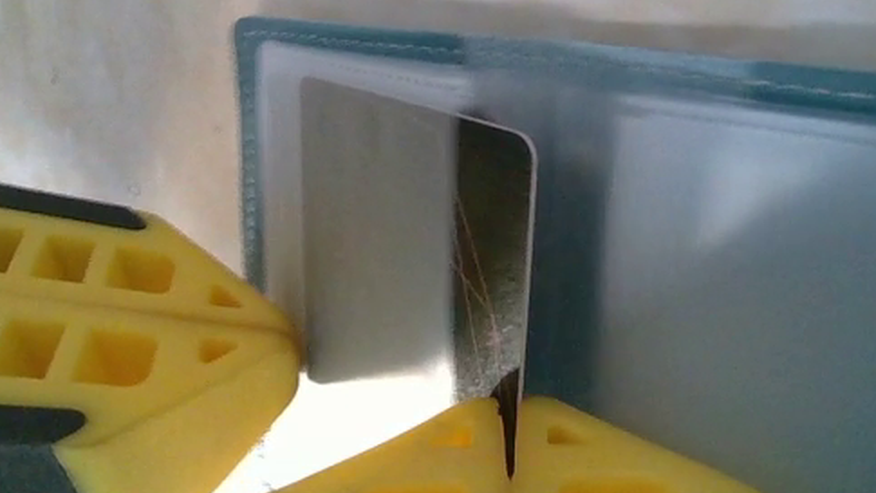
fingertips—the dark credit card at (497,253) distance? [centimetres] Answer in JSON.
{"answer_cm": 2.4}
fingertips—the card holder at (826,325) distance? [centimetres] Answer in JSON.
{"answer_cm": 4.3}
